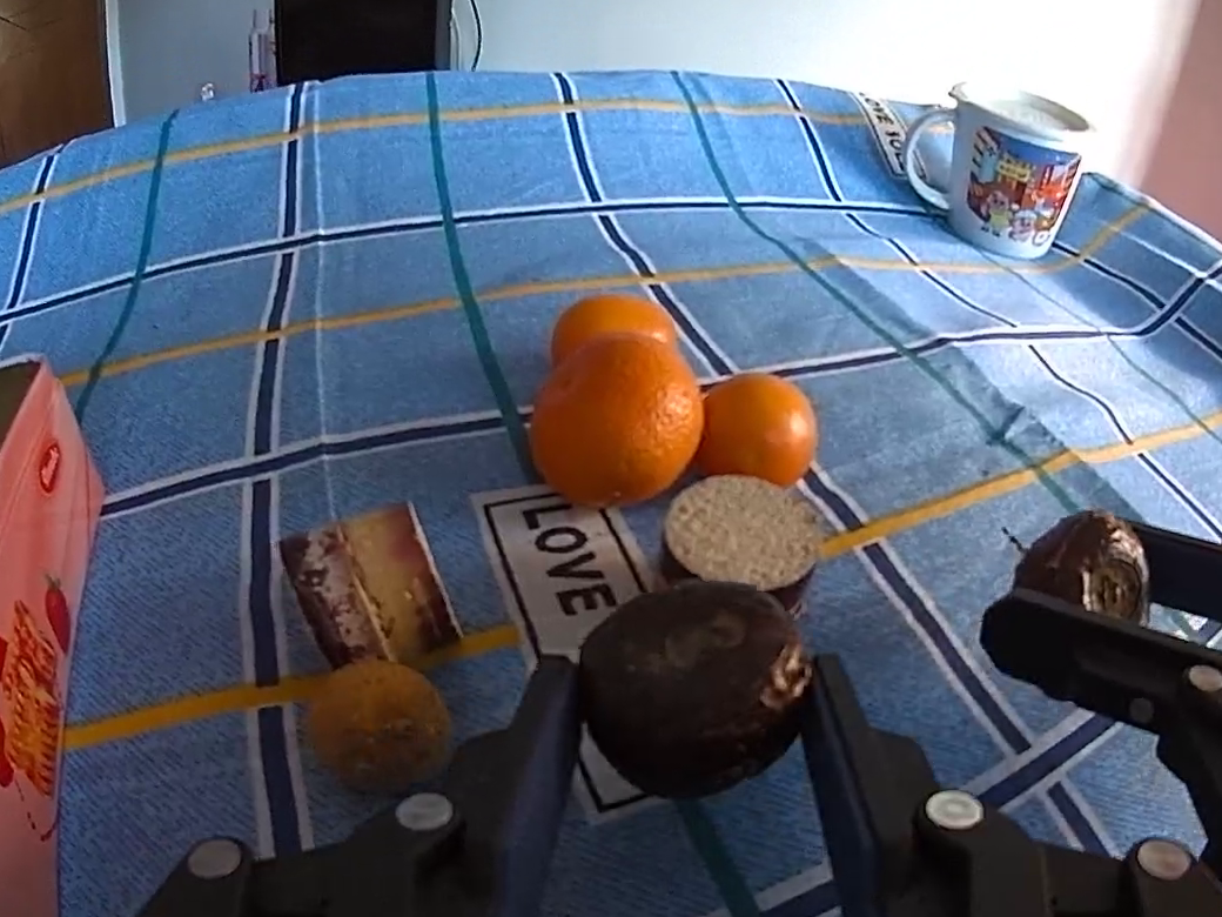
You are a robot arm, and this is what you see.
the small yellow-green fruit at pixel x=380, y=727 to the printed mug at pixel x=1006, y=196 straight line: 430 mm.
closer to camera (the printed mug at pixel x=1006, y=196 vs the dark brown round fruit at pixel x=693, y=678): The dark brown round fruit.
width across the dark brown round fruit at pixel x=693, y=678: 36 mm.
